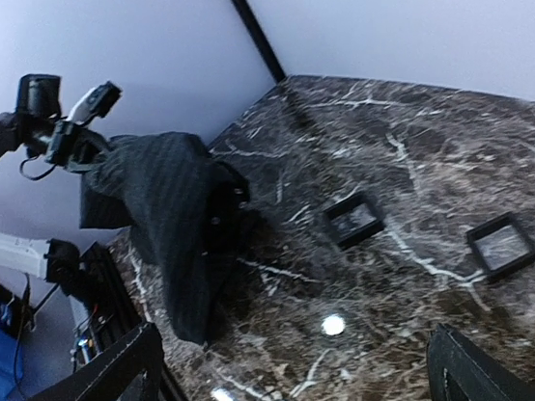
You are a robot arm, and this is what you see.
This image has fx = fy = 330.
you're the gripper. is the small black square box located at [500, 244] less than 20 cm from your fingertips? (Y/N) N
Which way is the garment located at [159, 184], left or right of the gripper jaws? Left, I think.
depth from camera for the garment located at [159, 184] 35.9 cm or so.
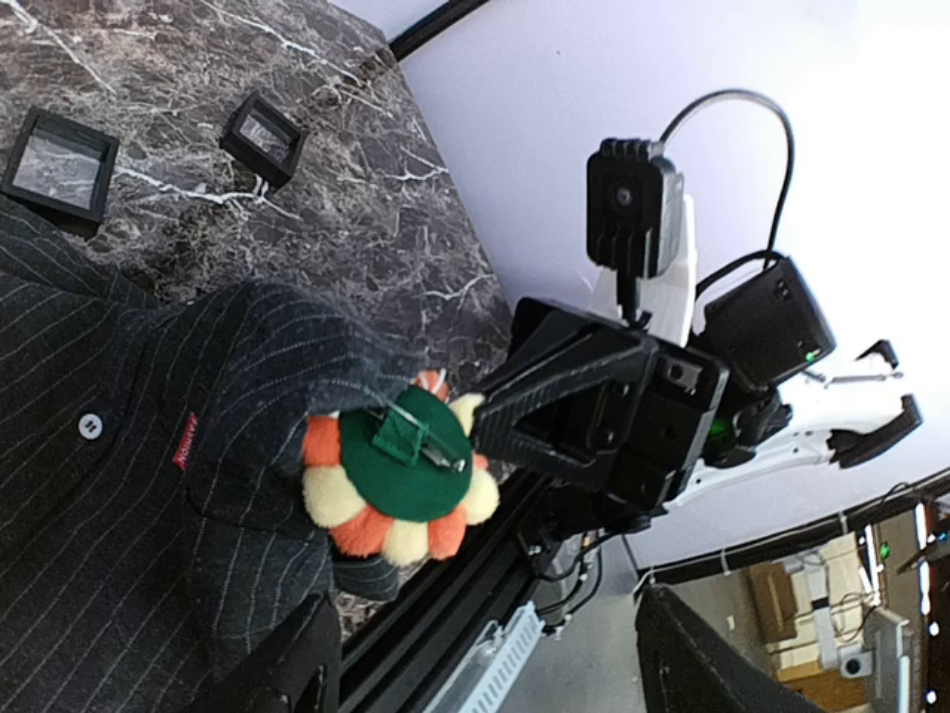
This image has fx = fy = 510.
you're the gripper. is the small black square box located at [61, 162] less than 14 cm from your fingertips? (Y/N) N
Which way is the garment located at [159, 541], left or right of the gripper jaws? Left, I think.
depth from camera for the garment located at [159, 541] 17.6 cm or so.
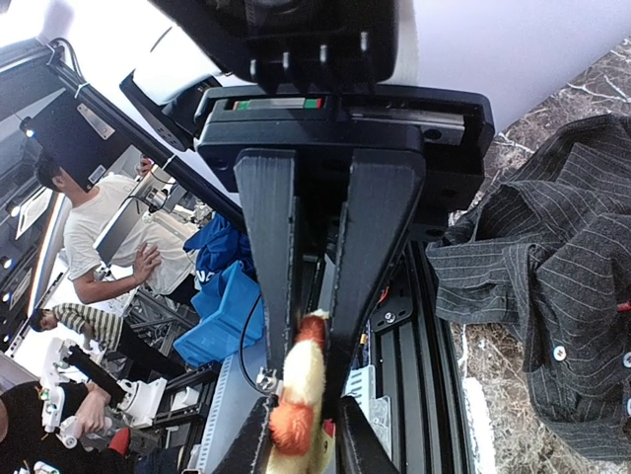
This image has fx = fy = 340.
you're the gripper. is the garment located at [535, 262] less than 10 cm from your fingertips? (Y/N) N
